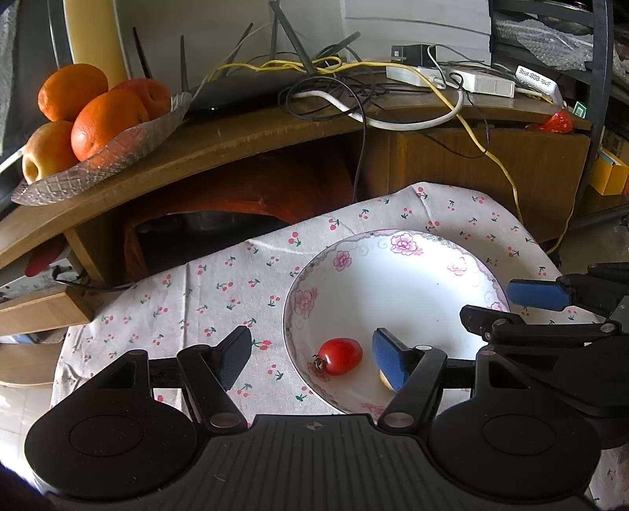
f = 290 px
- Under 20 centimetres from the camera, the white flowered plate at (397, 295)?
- No.
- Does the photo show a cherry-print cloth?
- Yes.
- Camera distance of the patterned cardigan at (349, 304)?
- Not visible.
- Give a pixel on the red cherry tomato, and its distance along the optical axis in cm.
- (339, 355), 19.4 centimetres
